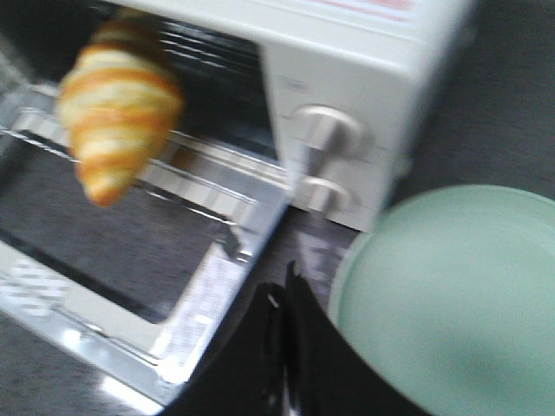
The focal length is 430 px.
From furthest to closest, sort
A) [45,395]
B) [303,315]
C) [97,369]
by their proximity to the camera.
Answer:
1. [45,395]
2. [97,369]
3. [303,315]

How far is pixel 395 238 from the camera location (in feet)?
1.03

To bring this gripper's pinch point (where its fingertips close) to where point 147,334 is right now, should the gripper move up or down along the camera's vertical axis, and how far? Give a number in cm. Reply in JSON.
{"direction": "down", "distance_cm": 6.0}

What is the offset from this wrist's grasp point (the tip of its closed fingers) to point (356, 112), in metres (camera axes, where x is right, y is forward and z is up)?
(0.031, 0.058, 0.067)

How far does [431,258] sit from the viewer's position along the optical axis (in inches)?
12.37

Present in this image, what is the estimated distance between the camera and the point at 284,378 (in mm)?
100

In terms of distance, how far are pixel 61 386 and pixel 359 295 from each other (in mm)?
228

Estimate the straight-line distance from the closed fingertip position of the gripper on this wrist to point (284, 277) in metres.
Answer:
0.21

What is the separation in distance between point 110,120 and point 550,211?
0.981 ft

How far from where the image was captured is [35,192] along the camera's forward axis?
387 mm

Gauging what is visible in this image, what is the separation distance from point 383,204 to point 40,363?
27.9cm

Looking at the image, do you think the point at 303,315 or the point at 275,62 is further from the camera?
the point at 275,62

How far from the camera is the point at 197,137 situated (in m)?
0.34

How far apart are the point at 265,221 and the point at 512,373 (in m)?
0.19

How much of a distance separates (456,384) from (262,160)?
7.95 inches

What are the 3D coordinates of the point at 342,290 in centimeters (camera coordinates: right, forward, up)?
(4.6, 29.2, -6.3)

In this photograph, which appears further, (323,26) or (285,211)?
(285,211)

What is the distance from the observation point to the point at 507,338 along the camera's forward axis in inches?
11.41

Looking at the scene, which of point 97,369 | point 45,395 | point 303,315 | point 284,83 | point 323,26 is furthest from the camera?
point 45,395

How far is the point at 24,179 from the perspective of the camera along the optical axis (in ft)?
1.29

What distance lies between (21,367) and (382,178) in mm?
301

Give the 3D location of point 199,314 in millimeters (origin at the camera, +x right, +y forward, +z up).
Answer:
(-51, 288, -78)

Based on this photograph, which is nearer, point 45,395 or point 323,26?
point 323,26

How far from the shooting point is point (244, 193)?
31.6 centimetres

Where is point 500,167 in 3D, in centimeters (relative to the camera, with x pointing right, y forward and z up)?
(17.8, 33.9, 2.4)

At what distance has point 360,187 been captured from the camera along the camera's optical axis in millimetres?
238

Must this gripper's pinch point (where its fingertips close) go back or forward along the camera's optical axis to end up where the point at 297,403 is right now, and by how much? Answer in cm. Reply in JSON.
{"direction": "back", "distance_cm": 4.8}
